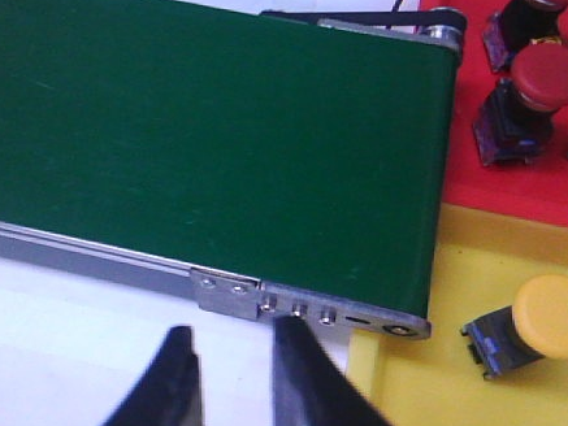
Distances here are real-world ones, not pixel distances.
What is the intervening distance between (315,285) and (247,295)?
3.4 cm

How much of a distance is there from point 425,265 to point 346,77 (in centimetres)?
10.8

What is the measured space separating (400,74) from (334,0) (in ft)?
0.431

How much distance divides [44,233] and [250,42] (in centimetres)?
14.8

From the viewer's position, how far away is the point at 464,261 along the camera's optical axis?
37.9 cm

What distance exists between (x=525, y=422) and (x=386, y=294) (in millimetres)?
116

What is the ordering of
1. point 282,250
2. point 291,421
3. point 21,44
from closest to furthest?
point 291,421
point 282,250
point 21,44

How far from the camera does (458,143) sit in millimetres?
407

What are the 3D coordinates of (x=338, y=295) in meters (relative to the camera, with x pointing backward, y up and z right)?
(-0.297, -0.038, 0.025)

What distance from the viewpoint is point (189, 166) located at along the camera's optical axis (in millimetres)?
318

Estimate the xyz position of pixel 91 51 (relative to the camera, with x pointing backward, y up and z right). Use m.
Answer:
(-0.339, 0.088, -0.104)

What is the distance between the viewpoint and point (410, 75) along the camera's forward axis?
34.3 centimetres

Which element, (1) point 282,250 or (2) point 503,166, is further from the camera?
(2) point 503,166

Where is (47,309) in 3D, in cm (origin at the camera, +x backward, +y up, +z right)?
(-35.6, -5.5, -13.4)

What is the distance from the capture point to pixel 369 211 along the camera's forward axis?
1.031 feet

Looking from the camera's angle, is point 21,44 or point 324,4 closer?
point 21,44

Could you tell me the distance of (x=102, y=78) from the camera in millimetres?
334

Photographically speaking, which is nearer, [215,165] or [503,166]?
[215,165]

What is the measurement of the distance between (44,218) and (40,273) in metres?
0.074

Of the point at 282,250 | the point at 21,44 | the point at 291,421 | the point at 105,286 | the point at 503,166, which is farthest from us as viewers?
the point at 503,166

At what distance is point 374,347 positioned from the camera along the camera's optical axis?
328mm

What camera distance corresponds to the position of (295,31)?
35.0 cm

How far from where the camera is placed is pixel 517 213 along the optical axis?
36.0cm
